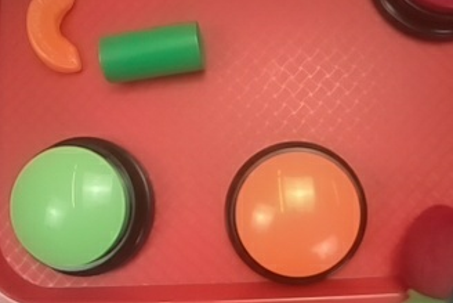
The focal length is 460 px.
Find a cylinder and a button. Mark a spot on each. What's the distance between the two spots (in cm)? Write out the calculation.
Cylinder: at (149, 50), depth ≈ 27.3 cm
Button: at (72, 208), depth ≈ 25.9 cm
Difference in the image plane ≈ 10.3 cm
Depth difference = 27.3 − 25.9 = 1.4 cm
Straight-line distance = √(difference in the image plane² + depth difference²) = √(10.3² + 1.4²) = 10.4 cm
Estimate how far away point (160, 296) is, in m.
0.28
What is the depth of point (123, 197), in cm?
26.2
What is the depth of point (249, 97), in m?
0.30
